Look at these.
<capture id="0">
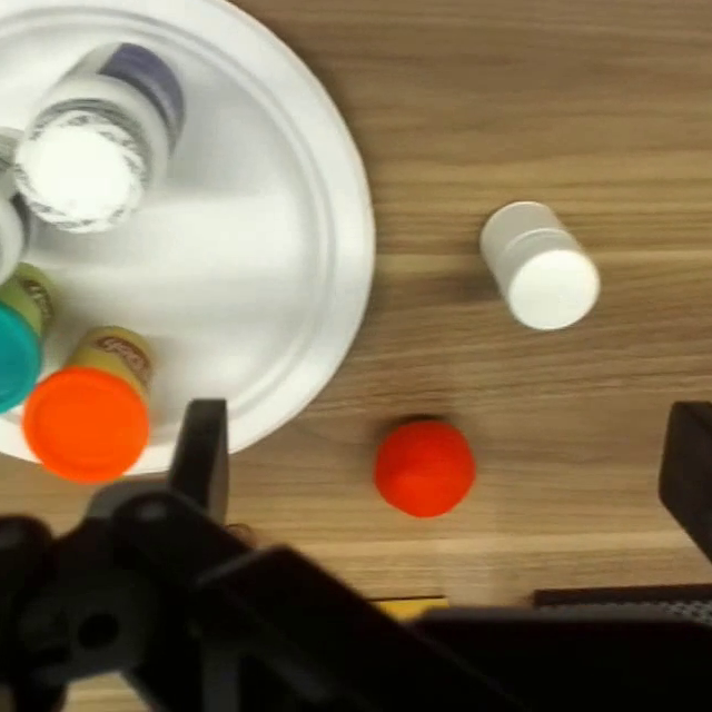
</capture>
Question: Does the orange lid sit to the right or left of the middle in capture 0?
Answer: left

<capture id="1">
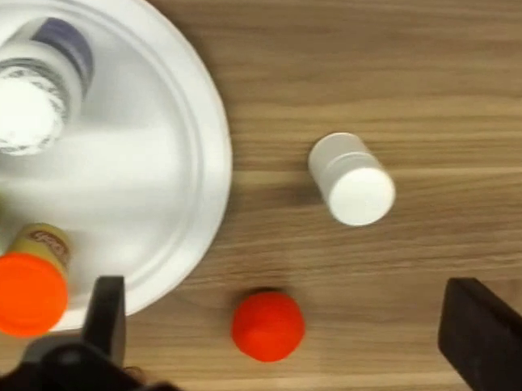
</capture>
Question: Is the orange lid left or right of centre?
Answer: left

